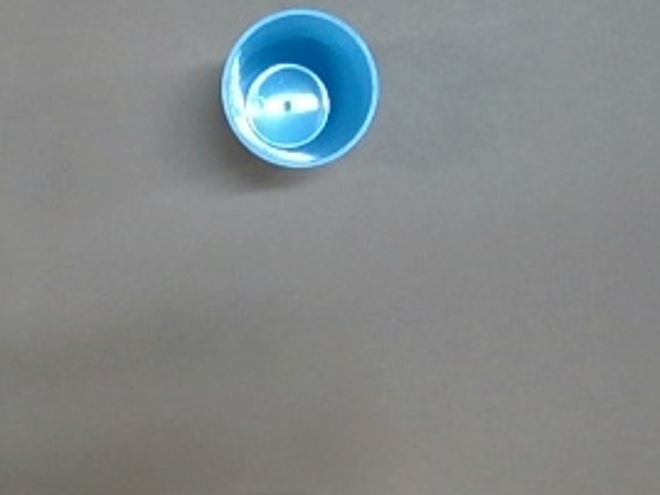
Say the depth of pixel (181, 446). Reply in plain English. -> Close to 0.629 m.
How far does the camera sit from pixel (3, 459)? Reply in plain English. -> Somewhere near 0.617 m.
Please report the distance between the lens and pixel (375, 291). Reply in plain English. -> Depth: 0.636 m.
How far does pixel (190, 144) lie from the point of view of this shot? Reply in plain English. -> Maybe 0.617 m.
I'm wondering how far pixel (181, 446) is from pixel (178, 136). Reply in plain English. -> My estimate is 0.206 m.
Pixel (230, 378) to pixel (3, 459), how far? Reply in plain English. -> The distance is about 0.163 m.
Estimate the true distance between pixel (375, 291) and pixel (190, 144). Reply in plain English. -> approx 0.155 m
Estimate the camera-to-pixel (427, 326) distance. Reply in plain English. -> Close to 0.640 m.
